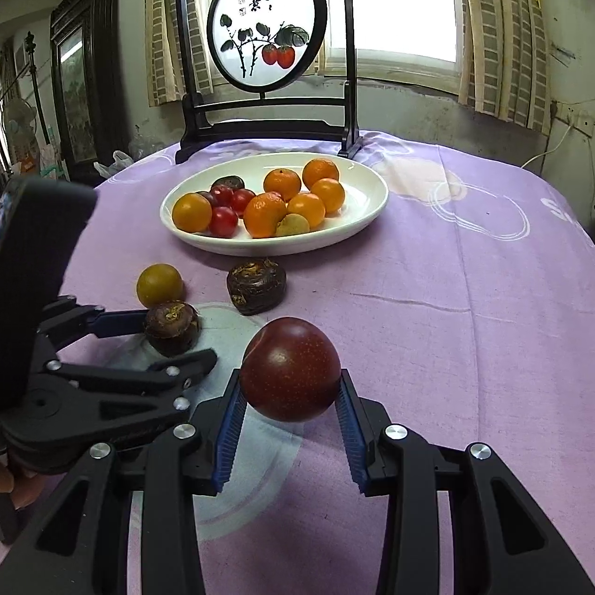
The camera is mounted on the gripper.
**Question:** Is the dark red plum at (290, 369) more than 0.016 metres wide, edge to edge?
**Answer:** Yes

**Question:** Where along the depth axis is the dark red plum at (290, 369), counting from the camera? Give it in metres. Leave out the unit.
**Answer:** 0.096

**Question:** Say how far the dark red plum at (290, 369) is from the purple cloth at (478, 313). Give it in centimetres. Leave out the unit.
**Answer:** 18.4

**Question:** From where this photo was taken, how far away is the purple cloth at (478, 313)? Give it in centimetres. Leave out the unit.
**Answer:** 19.9

